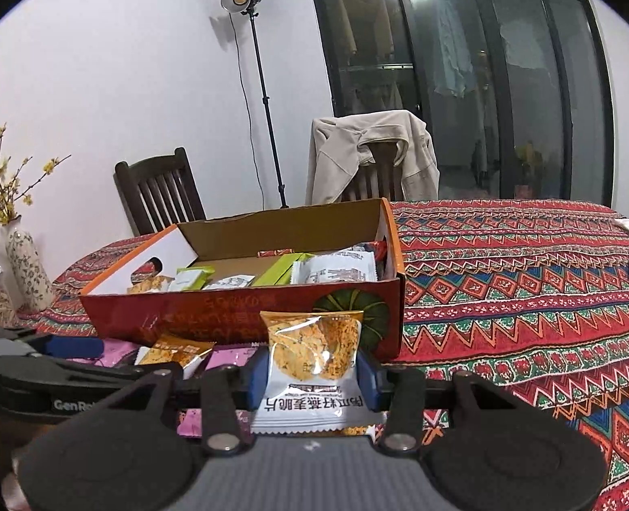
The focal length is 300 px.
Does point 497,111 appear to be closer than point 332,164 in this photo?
No

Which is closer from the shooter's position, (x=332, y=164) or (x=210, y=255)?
(x=210, y=255)

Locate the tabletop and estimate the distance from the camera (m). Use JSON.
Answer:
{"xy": [515, 274], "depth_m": 0.292}

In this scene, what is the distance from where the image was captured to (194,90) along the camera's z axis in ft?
3.97

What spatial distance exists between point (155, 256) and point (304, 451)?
1.330 ft

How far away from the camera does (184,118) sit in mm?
1146

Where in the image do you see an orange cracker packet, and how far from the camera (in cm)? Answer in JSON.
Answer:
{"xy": [313, 355], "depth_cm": 13.2}

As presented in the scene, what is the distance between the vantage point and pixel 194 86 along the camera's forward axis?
121.4 centimetres

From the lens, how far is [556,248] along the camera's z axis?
33.0cm

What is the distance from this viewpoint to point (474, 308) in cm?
25.2

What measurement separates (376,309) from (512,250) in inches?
11.07

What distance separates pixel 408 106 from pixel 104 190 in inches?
73.50

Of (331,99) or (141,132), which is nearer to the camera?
(141,132)

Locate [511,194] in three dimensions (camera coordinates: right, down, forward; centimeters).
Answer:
(140.4, -47.2, 179.7)

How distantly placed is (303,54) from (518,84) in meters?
1.50

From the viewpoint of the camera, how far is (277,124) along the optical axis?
169.8 centimetres

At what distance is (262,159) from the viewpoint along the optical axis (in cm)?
174.8

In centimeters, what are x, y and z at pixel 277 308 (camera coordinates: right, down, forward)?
(-2.6, 3.7, 20.8)

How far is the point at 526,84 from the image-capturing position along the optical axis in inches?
58.70
